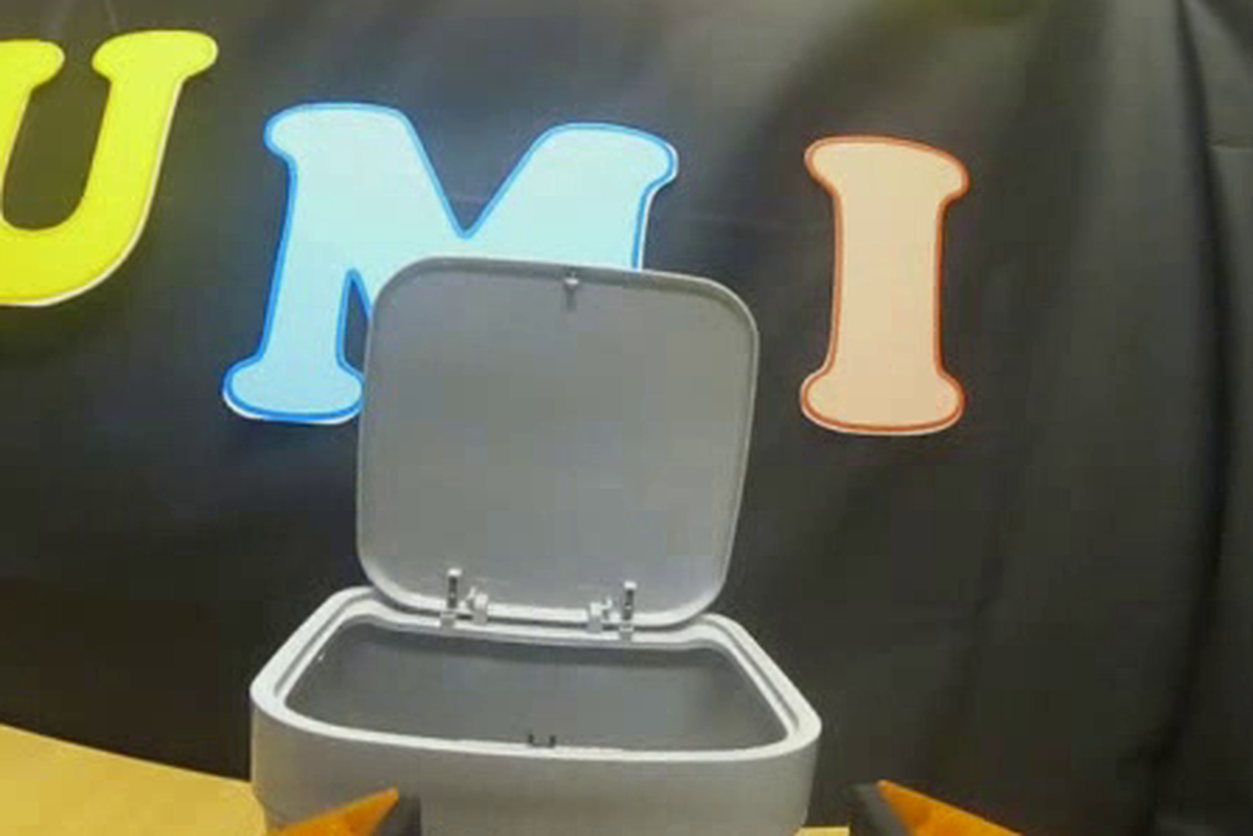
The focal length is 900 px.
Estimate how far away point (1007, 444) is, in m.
0.795
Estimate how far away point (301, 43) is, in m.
0.699
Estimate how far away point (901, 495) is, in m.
0.771
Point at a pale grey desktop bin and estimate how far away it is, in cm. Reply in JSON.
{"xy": [522, 683], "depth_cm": 44.7}
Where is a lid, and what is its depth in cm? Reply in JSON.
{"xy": [562, 374], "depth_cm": 43.4}
